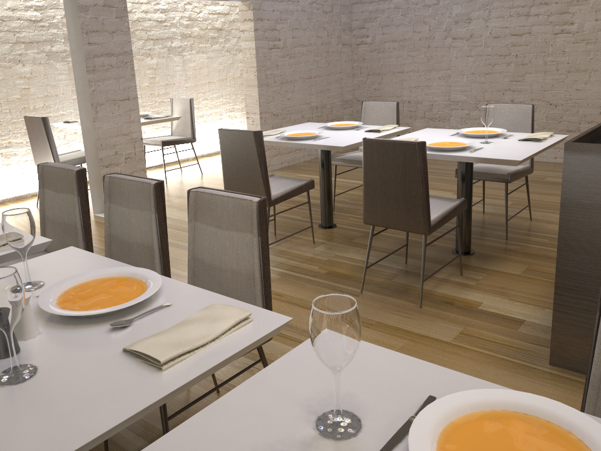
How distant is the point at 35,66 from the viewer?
5902mm

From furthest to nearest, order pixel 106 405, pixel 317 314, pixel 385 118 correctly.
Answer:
pixel 385 118 > pixel 106 405 > pixel 317 314

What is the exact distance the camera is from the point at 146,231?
235 centimetres

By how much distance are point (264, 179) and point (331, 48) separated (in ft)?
14.0

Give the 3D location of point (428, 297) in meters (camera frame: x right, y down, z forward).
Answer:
(0.72, 0.40, 3.26)

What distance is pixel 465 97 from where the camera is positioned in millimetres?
6963

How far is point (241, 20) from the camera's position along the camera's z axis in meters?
6.32

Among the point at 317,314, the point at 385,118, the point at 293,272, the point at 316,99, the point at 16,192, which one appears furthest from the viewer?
the point at 316,99

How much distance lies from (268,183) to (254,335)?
2.45m

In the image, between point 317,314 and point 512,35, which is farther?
point 512,35

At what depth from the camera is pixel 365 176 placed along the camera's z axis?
10.4 feet

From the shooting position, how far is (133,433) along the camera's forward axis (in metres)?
2.23

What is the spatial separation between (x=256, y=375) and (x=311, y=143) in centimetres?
287

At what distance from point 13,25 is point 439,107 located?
4949 mm

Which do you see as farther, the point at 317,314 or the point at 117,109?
the point at 117,109

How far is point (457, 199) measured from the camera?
3414mm

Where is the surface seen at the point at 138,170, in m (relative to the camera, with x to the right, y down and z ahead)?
(-1.53, -0.51, 5.35)

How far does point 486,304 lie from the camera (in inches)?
124

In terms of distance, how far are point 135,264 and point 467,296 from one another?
185cm

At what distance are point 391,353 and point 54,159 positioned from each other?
490 centimetres

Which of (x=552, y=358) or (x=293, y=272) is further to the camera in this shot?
(x=293, y=272)

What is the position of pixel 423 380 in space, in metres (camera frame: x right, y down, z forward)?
(0.24, 0.30, 1.13)

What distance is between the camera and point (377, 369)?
1.17 m
